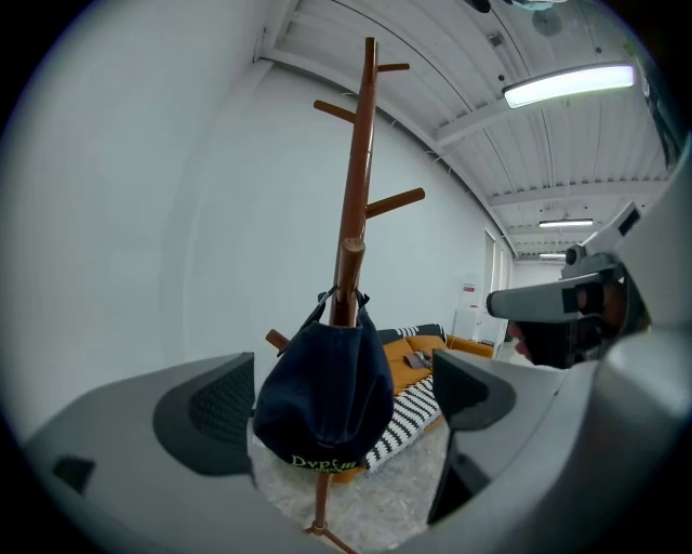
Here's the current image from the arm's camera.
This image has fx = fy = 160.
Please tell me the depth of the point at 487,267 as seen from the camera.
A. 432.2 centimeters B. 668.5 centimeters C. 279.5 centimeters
C

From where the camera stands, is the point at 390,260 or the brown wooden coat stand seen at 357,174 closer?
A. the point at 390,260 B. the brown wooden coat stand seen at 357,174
B

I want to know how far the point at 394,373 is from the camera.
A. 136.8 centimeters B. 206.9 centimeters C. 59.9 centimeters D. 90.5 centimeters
D

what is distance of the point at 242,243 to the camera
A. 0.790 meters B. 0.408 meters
A

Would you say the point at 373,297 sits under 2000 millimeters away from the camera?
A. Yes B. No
A

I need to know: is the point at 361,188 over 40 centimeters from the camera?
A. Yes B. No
B

